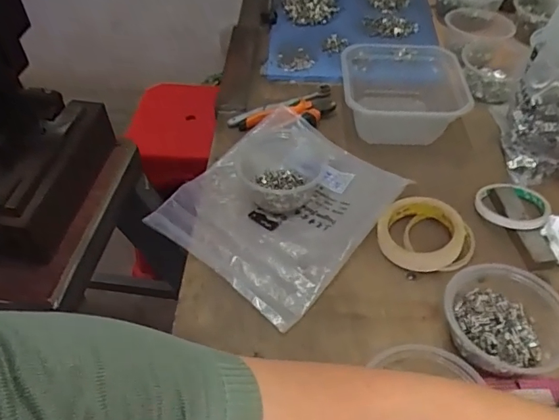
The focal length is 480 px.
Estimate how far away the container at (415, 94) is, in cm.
71.2
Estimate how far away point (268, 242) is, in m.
0.60
